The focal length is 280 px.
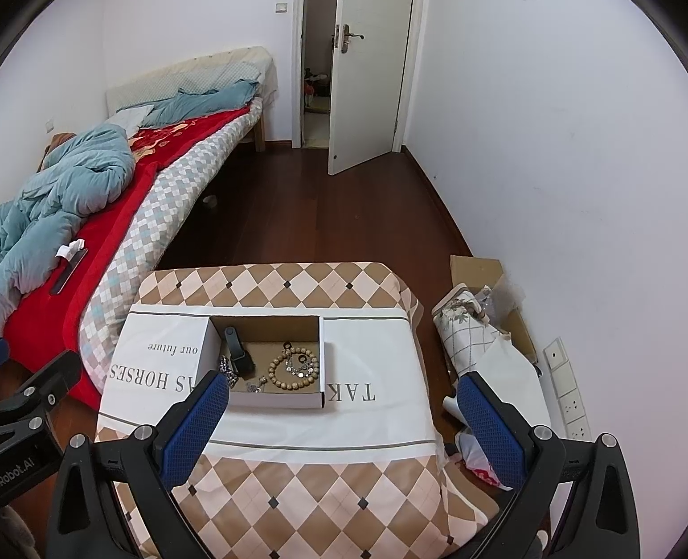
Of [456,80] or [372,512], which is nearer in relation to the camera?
[372,512]

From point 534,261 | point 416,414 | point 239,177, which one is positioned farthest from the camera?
point 239,177

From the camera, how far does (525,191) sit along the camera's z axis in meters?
0.806

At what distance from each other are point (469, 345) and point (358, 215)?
3.249 feet

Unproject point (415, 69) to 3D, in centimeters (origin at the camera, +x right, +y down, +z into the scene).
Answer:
(57.4, -169.3, 167.7)

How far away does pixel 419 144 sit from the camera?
1.851 m

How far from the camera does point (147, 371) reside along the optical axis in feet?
1.234

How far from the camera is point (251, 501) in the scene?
0.266 m

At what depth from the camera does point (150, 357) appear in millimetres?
395

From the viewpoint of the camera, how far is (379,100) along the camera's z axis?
5.630ft

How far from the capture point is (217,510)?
0.811ft

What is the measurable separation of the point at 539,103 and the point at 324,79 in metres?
4.298

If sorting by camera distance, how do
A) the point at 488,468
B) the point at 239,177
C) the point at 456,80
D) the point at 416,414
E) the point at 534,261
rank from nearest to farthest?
the point at 416,414 < the point at 488,468 < the point at 534,261 < the point at 456,80 < the point at 239,177

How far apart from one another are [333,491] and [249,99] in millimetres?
2062

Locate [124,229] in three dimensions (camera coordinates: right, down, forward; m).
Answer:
(-0.614, -0.150, 0.583)

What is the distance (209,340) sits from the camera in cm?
37.6

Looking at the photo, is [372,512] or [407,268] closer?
[372,512]

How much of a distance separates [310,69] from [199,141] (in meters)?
3.906

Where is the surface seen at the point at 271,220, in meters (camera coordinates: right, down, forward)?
(-0.392, -0.321, 1.429)

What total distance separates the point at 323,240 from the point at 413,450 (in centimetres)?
111.3

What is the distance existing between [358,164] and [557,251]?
163.7cm

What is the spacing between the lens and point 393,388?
1.325 feet

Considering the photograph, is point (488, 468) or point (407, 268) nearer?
point (488, 468)
